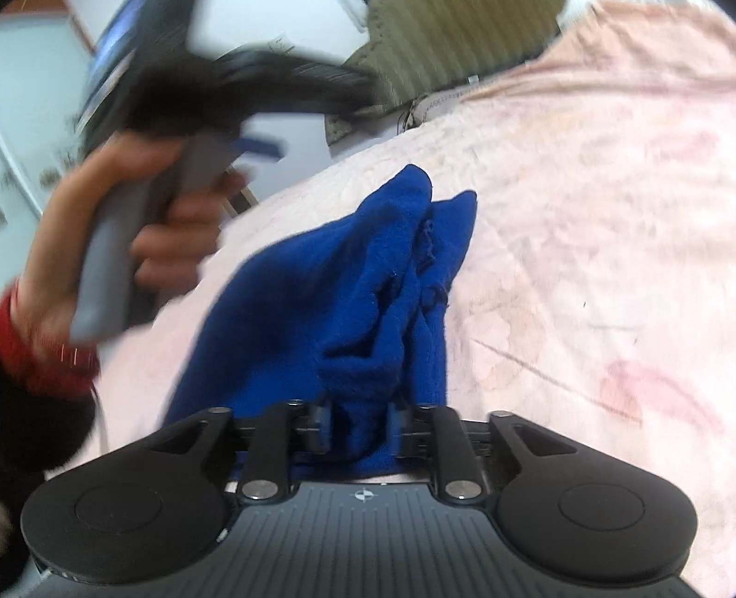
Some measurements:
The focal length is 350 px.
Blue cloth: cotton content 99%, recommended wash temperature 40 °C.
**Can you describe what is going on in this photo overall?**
A dark gripper at the bottom of the view is closed on a folded blue cloth lying on a pale pink patterned bed covering. On the left, a blurry hand with something red at the wrist holds a dark grey device. A green cushion or pillow sits in the background near the top.

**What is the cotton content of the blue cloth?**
99%

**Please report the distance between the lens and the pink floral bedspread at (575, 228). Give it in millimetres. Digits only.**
190

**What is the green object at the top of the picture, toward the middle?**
It looks like a green, textured cushion or pillow.

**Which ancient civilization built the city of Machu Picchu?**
The Inca

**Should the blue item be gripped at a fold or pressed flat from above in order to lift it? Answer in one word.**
Fold

